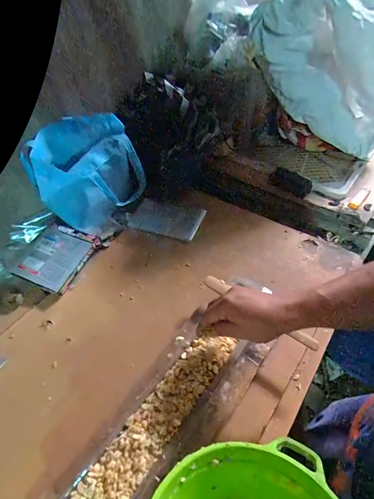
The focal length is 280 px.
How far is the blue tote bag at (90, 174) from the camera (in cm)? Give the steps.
Edge pixels: (50, 124), (107, 233)
True span: about 30.4 cm
Span in the image = sqrt((107 - 50)^2 + (233 - 124)^2) = 123 px
Distance = focal length * true span / span in the image = 280 * 30.4 / 123 = 69.2 cm
